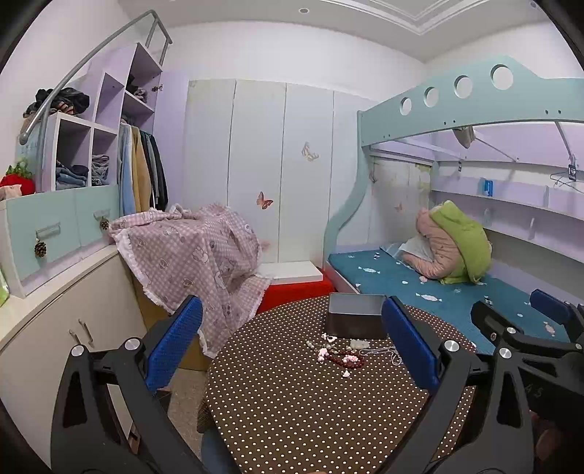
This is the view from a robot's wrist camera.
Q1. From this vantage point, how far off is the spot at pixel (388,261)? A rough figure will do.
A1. 66 inches

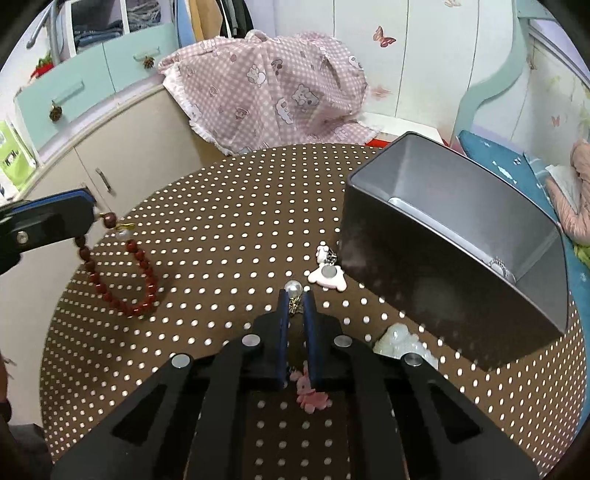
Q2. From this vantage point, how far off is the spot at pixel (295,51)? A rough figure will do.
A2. 23 inches

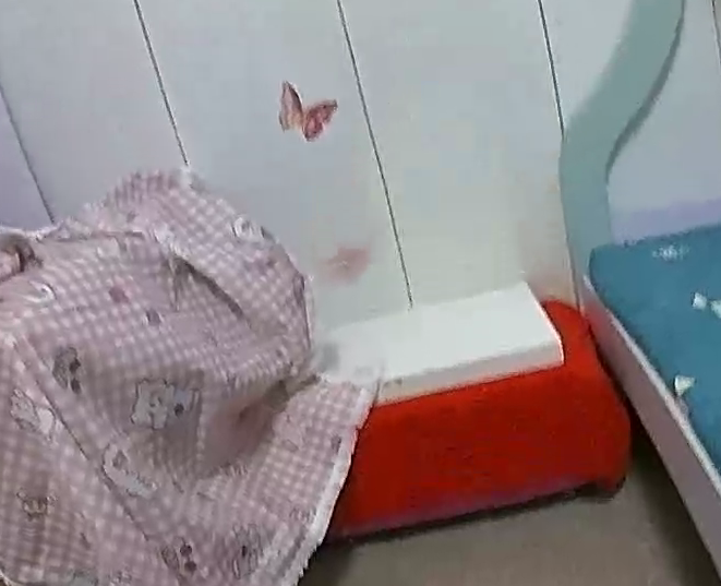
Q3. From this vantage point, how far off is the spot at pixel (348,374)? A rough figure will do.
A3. 52 inches

